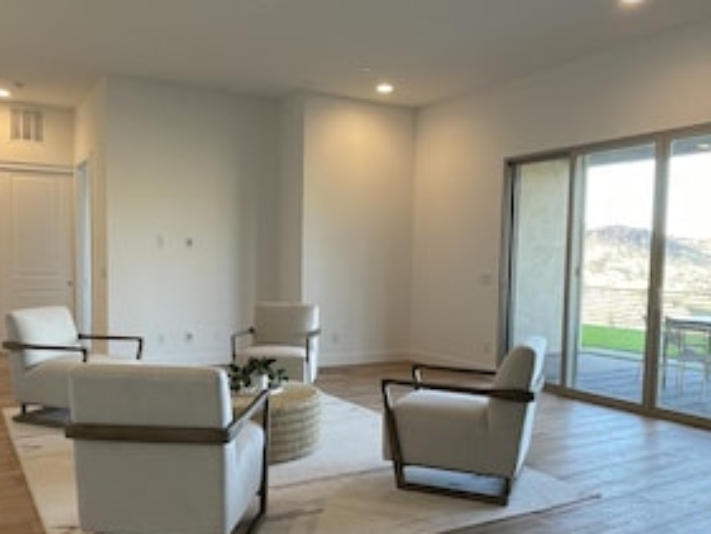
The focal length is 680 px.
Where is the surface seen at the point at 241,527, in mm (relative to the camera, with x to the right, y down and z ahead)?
(-519, 1186, 2972)

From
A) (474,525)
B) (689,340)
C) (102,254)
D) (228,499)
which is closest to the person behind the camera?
(228,499)

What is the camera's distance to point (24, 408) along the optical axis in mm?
5024

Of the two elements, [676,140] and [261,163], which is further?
[261,163]

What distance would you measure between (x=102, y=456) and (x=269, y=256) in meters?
5.55

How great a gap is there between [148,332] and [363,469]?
398cm

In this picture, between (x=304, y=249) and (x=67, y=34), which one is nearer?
(x=67, y=34)

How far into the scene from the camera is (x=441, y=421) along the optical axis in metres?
3.57

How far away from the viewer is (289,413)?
3.91 metres

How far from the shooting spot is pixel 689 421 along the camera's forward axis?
537 cm

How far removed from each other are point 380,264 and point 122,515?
5.81 metres

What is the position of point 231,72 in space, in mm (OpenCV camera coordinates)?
(-1248, -1902, 6883)

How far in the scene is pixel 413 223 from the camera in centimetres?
838

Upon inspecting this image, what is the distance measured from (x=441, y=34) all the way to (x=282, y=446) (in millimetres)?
3635

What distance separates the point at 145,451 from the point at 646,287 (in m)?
4.66

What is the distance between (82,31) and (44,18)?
361 mm

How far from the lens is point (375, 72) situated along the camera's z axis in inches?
270

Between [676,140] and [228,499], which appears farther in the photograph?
[676,140]

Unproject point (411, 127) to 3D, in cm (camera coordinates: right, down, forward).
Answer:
(65, -163, 836)

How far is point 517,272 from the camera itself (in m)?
7.14

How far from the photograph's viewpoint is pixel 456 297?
25.3ft

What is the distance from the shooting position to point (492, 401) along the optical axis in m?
3.47

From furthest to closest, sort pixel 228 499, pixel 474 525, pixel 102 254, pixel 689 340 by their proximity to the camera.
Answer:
pixel 102 254 → pixel 689 340 → pixel 474 525 → pixel 228 499
